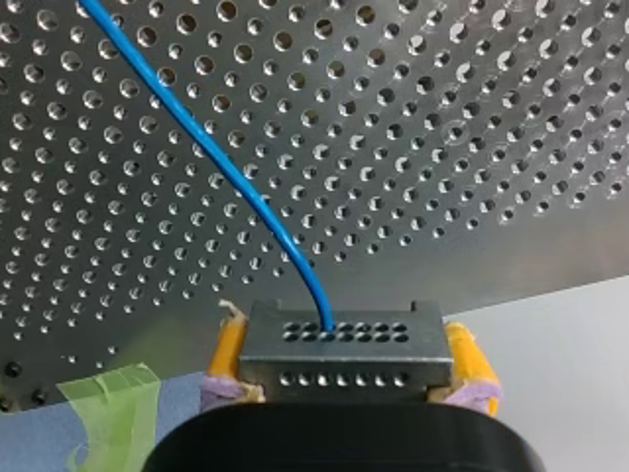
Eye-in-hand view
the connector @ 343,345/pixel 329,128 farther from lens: pixel 329,128
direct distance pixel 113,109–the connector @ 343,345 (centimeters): 23.6
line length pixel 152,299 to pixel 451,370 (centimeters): 29.7
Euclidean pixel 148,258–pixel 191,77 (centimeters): 12.1
